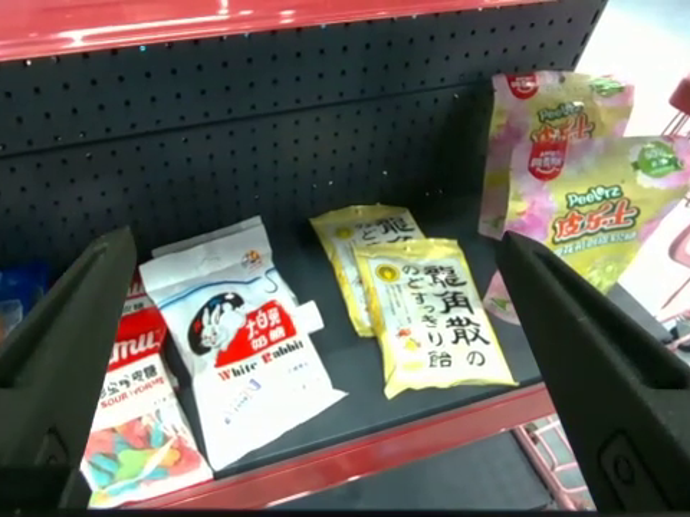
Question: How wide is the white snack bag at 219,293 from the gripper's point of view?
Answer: I'd say 12.3 centimeters.

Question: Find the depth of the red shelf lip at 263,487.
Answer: I'd say 42.0 centimeters.

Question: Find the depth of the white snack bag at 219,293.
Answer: It's roughly 48.2 centimeters from the lens.

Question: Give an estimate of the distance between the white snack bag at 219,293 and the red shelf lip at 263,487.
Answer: Best guess: 18.7 centimeters.

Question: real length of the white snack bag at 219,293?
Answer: I'd say 20.8 centimeters.

